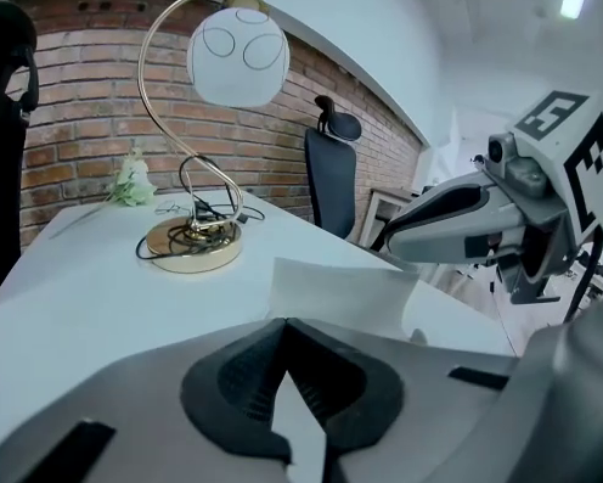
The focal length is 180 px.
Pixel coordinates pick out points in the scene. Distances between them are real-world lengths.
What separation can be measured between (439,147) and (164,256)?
326.4cm

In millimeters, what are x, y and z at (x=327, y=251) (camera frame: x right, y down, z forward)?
(48, 18, 332)

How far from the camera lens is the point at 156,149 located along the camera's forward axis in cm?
43.8

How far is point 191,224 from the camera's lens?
0.245m

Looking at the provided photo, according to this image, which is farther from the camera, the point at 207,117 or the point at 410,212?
the point at 207,117

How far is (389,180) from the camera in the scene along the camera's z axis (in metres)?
1.778

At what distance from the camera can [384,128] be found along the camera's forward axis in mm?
1324

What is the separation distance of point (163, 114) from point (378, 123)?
1441 millimetres

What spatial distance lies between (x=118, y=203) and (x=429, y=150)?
10.416ft

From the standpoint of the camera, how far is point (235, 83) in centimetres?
15.3

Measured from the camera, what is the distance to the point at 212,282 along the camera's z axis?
206mm

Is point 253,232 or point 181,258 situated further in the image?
point 253,232

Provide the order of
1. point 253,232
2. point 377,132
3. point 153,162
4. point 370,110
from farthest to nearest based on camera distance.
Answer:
1. point 377,132
2. point 370,110
3. point 153,162
4. point 253,232

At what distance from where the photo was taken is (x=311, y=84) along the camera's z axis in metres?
0.712

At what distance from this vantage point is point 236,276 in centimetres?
22.5

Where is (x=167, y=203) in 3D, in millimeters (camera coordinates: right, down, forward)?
(-363, -100, 415)

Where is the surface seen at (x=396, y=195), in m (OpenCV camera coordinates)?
(0.794, -0.374, 1.407)

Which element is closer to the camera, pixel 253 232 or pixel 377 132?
pixel 253 232

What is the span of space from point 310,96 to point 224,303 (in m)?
0.962

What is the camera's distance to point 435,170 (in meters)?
2.456

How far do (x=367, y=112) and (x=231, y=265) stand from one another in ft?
4.557

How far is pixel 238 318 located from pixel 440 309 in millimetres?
263

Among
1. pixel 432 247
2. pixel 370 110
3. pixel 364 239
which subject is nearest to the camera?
pixel 432 247
